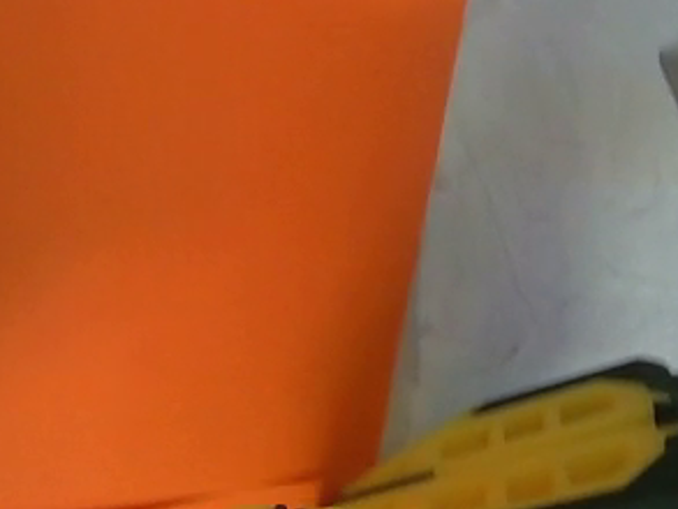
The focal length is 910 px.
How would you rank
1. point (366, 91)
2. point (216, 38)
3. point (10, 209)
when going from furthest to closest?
point (366, 91), point (216, 38), point (10, 209)

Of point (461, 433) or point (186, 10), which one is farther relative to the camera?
point (461, 433)

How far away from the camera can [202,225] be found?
5.46 inches

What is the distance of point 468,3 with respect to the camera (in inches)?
7.12

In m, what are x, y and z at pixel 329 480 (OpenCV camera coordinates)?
(-0.002, 0.042, 0.173)

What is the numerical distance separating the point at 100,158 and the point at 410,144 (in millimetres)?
69

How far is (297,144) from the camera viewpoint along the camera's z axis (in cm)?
15.1

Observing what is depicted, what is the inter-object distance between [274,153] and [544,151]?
3.46 inches

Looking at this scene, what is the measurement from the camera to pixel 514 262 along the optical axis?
21.1 cm

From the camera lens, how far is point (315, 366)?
0.165 meters

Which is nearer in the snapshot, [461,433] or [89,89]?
[89,89]

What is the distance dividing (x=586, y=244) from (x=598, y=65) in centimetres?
4.5

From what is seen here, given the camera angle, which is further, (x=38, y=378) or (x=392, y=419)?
(x=392, y=419)

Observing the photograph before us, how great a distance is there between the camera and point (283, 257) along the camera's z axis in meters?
0.153

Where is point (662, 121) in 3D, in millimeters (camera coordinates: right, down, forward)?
(91, -38, 260)

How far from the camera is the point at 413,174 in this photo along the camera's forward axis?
0.176 meters

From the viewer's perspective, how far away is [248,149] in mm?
143

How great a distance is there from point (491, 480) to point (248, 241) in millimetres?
58

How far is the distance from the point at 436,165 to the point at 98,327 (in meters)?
0.081

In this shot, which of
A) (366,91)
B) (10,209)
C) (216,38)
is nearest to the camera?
(10,209)

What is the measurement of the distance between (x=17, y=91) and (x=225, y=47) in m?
0.035

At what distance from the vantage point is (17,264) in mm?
116

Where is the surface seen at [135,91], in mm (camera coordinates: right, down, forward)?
(-29, -23, 125)
